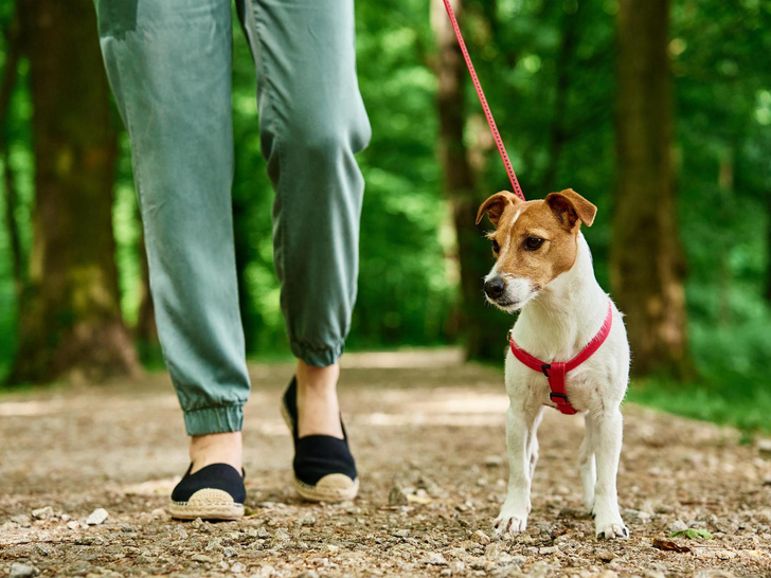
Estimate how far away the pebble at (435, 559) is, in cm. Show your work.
Endpoints: (421, 559), (447, 562)
True size: about 6.8 cm
Size in the image = sqrt((447 - 421)^2 + (562 - 559)^2) = 26 px
Focal length: about 810 px
Depth = focal length * true size / size in the image = 810 * 6.8 / 26 = 211.8 cm
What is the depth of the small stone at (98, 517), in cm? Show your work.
Endpoints: (104, 508), (88, 525)
True size: about 7.5 cm
Size in the image = sqrt((104 - 88)^2 + (525 - 508)^2) = 23 px
Depth = focal length * true size / size in the image = 810 * 7.5 / 23 = 264.1 cm
